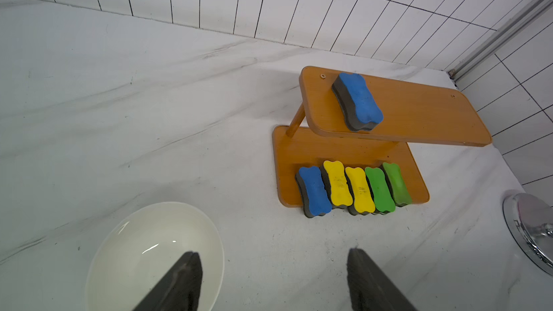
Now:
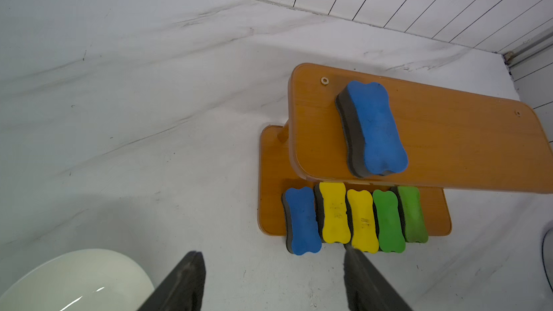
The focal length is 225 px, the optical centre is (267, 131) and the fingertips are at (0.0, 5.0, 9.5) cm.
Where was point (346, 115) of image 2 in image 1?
[340, 93]
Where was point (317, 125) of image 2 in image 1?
[322, 101]
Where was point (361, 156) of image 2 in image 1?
[354, 114]
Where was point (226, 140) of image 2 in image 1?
[246, 138]
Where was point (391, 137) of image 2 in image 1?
[371, 103]
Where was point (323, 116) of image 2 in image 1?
[325, 96]
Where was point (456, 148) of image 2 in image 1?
[414, 115]
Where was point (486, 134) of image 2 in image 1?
[433, 108]
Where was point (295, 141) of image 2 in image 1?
[311, 110]
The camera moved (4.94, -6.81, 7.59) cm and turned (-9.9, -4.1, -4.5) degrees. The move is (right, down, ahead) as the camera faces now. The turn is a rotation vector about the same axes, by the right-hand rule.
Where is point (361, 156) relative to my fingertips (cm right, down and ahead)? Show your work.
In image 1: (354, 114)
Lens distortion: small
Without the rotation = (354, 114) rotated by (9.9, 4.1, 4.5) degrees = (378, 81)
Parallax in y = 81 - 156 = -75 px
Pixels from centre = 81 - 131 = -50 px
Depth = (focal length * move down - pixels from centre * move ahead) / parallax = (225 * (-6.81) - (-50) * 7.59) / (-75) = (-1532.25 - (-379.5)) / (-75) = -1152.75 / (-75) = 15.4 cm
Right of the camera = (x - centre x) * depth / focal length = (361 - 267) * 15.4 / 225 = 6.4 cm
Down from the camera = (y - centre y) * depth / focal length = (156 - 131) * 15.4 / 225 = 1.7 cm
Offset = (right, down, depth) - fingertips = (6.4, 1.7, 15.4) - (0.0, 5.0, 9.5) = (6.4, -3.3, 5.9) cm
Between the fingers? no
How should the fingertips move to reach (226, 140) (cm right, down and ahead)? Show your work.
In image 1: (246, 138)
Lens distortion: small
Without the rotation = (246, 138) rotated by (9.9, 4.1, 4.5) degrees = (263, 98)
Parallax in y = 98 - 140 = -42 px
Pixels from centre = 98 - 131 = -33 px
Depth = (focal length * move down - pixels from centre * move ahead) / parallax = (225 * (-6.81) - (-33) * 7.59) / (-42) = (-1532.25 - (-250.47)) / (-42) = -1281.78 / (-42) = 30.5 cm
Right of the camera = (x - centre x) * depth / focal length = (226 - 267) * 30.5 / 225 = -5.6 cm
Down from the camera = (y - centre y) * depth / focal length = (140 - 131) * 30.5 / 225 = 1.2 cm
Offset = (right, down, depth) - fingertips = (-5.6, 1.2, 30.5) - (0.0, 5.0, 9.5) = (-5.6, -3.8, 21.0) cm
Between the fingers? no
